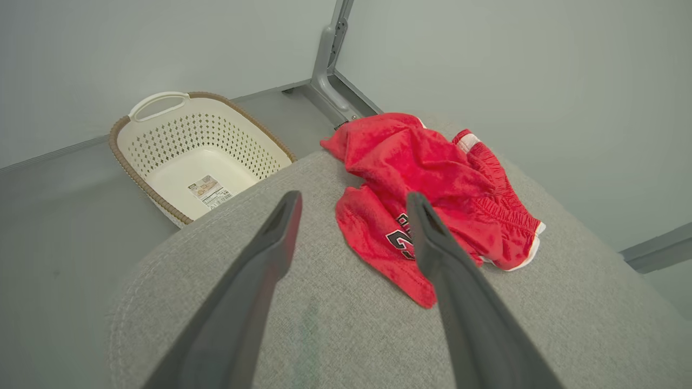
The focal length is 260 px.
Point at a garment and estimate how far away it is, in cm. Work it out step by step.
Location: (395, 153)
Opposite edges: (355, 251), (492, 153)
Span in pixels = sqrt((492 - 355)^2 + (251 - 153)^2) = 168 px
Physical span: about 16.1 cm
Distance = focal length * physical span / span in pixels = 260 * 16.1 / 168 = 24.9 cm
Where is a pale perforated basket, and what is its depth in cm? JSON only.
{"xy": [195, 152], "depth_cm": 63.7}
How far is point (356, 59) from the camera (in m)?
0.861
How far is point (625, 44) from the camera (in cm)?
45.2
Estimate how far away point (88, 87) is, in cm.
41.1
